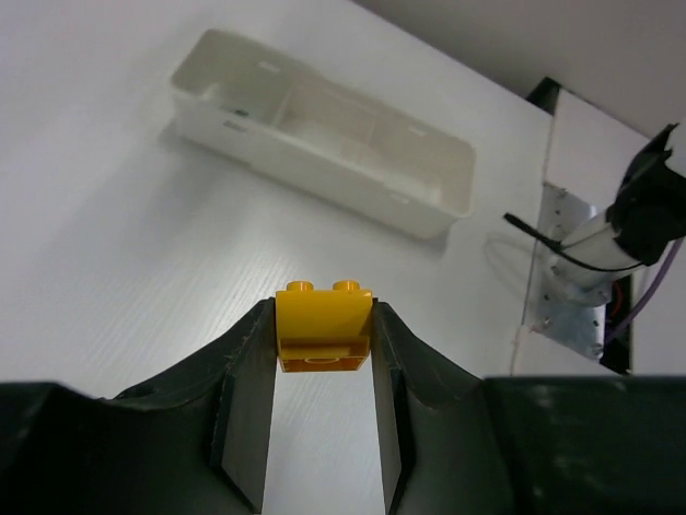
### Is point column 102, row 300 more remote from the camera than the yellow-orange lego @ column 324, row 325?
yep

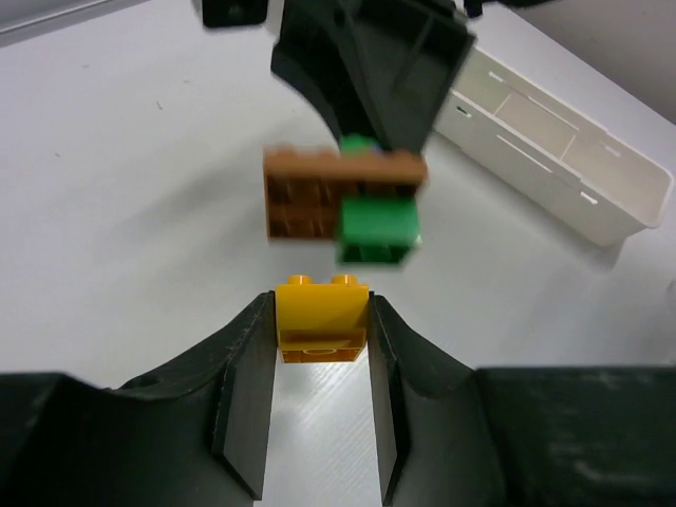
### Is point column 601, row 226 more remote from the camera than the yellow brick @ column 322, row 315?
yep

